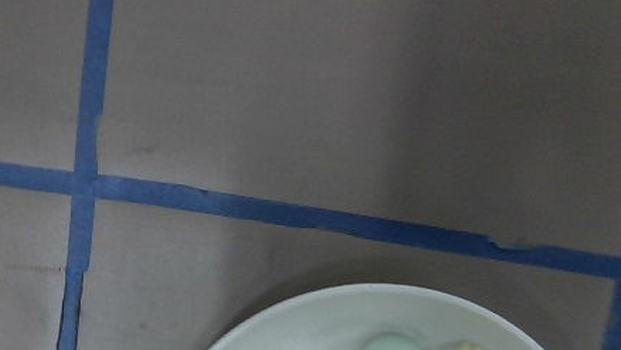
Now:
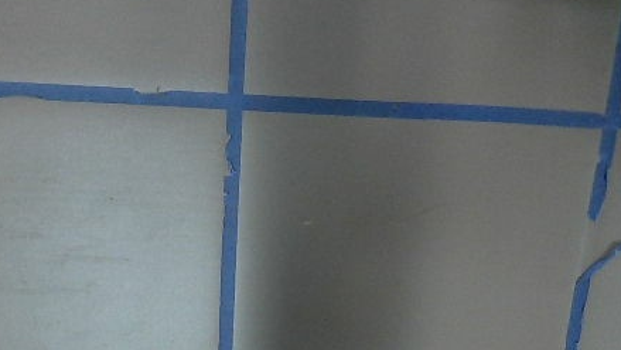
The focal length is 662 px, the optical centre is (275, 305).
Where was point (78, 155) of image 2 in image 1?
[396, 317]
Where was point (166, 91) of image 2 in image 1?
[538, 241]
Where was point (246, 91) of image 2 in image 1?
out of view
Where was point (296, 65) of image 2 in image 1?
out of view
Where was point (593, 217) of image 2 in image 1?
out of view
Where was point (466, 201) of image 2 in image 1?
out of view
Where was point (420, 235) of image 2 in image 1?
out of view
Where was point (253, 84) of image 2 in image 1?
out of view
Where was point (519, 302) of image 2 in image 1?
out of view
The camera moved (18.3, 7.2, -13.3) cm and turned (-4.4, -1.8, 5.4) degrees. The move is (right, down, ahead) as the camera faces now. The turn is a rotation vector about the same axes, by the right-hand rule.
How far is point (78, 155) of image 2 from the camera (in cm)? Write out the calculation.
In image 1: (396, 317)
Lens distortion: small
With the camera's turn undone = (396, 317) rotated by (4.4, 1.8, -5.4) degrees = (416, 254)
Parallax in x = 416 − 78 = 338 px
Pixels from centre = 416 − 275 = 141 px
Depth = (focal length × move right − pixels from centre × move ahead) ÷ parallax = (662 × 18.3 − 141 × (-13.3)) ÷ 338 = (12114.6 − (-1875.3)) ÷ 338 = 13989.9 ÷ 338 = 41.4 cm
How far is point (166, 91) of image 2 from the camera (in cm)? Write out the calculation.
In image 1: (538, 241)
Lens distortion: small
With the camera's turn undone = (538, 241) rotated by (4.4, 1.8, -5.4) degrees = (556, 162)
Parallax in x = 556 − 166 = 390 px
Pixels from centre = 556 − 275 = 281 px
Depth = (focal length × move right − pixels from centre × move ahead) ÷ parallax = (662 × 18.3 − 281 × (-13.3)) ÷ 390 = (12114.6 − (-3737.3)) ÷ 390 = 15851.9 ÷ 390 = 40.6 cm
